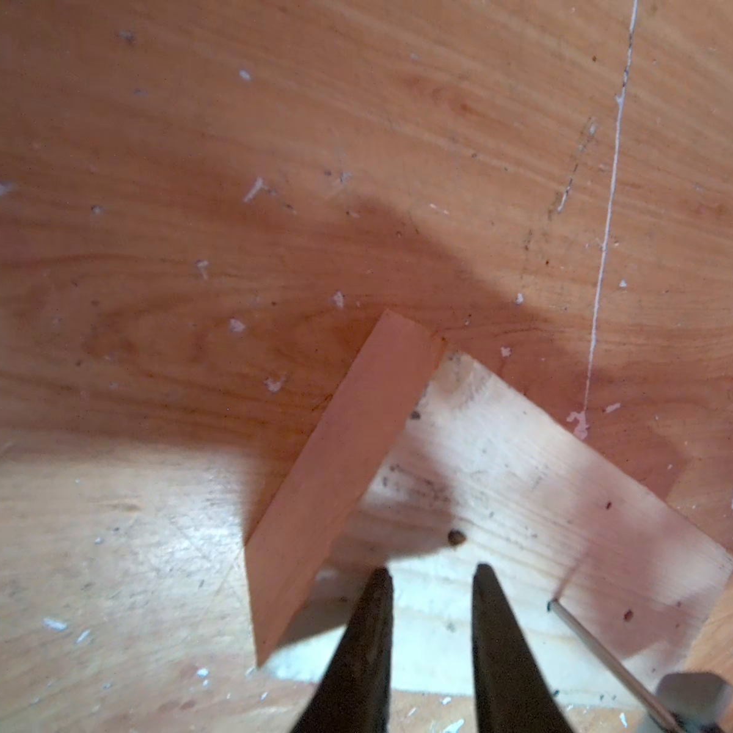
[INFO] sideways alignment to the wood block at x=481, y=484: Right: 1.3 cm
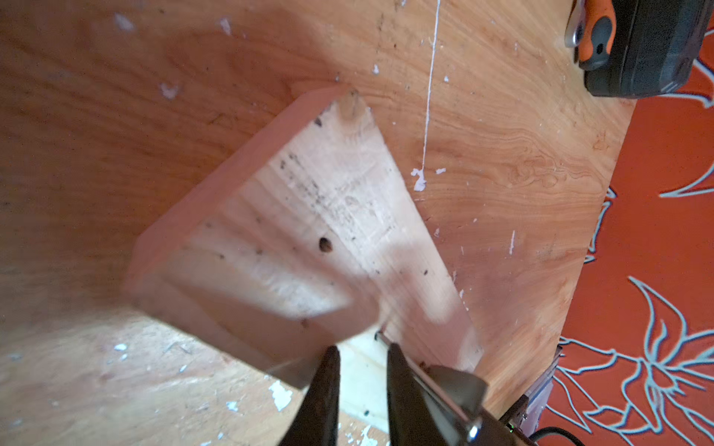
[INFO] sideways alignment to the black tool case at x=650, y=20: Right: 26.6 cm
